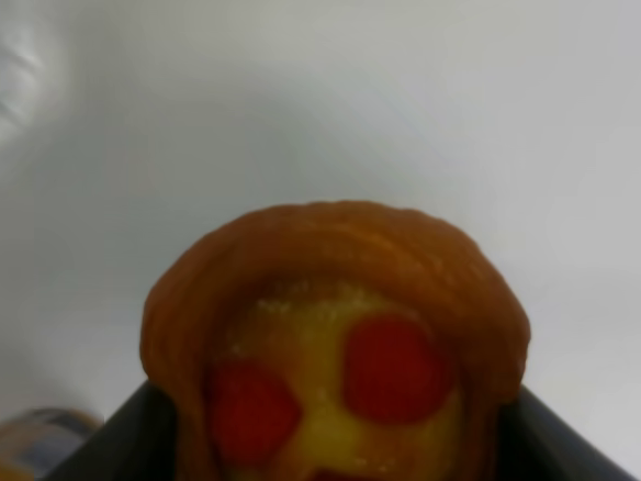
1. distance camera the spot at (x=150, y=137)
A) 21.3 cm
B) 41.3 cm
A) 21.3 cm
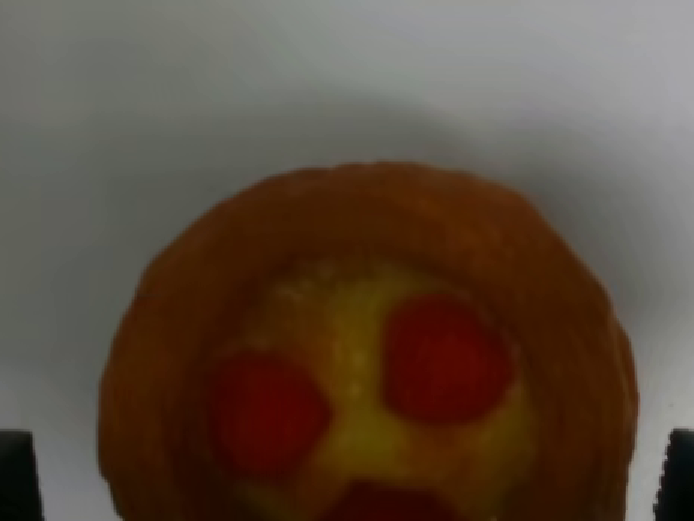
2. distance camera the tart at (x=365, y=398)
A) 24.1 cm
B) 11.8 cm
B) 11.8 cm
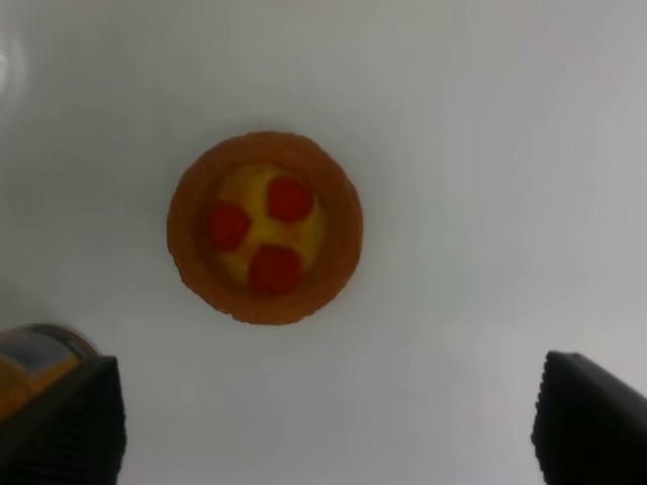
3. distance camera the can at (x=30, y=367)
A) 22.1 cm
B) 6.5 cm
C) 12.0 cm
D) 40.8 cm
A) 22.1 cm
